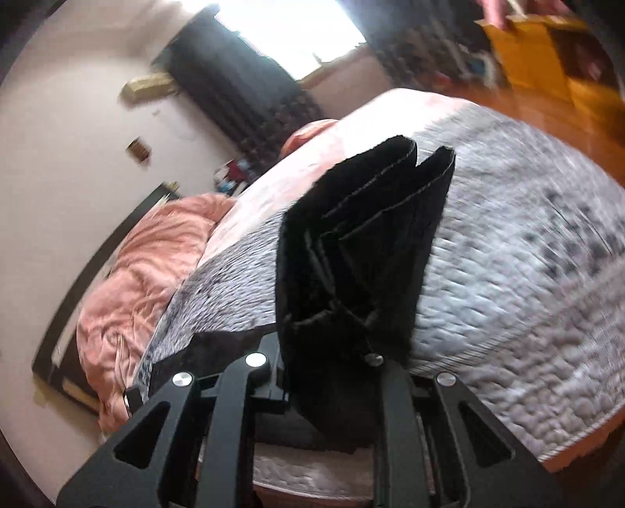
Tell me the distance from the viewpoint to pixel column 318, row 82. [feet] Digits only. 9.0
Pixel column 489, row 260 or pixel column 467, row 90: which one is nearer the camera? pixel column 489, row 260
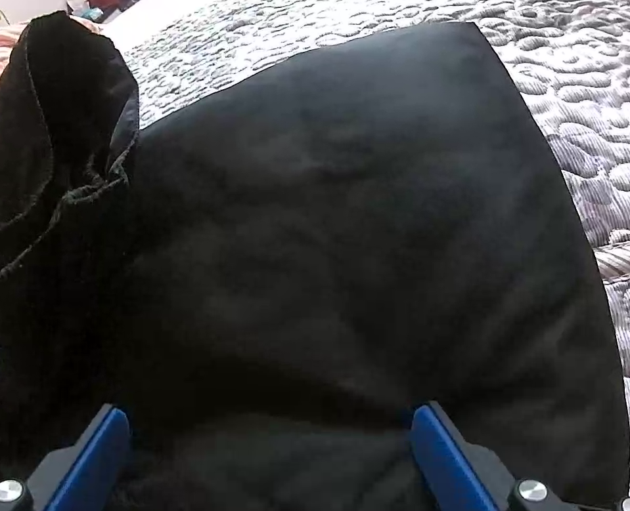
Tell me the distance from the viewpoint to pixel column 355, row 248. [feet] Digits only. 0.5
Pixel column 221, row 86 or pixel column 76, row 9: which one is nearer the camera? pixel column 221, row 86
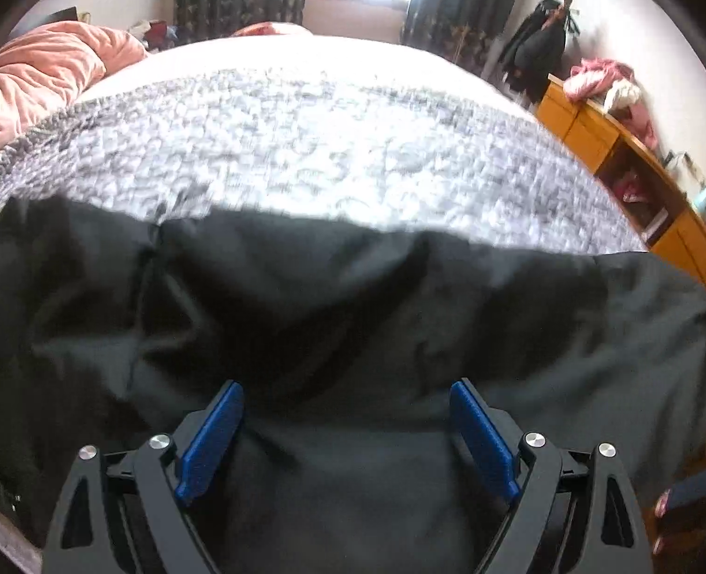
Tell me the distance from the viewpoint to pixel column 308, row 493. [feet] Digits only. 0.3
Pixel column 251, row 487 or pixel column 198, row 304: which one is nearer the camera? pixel column 251, row 487
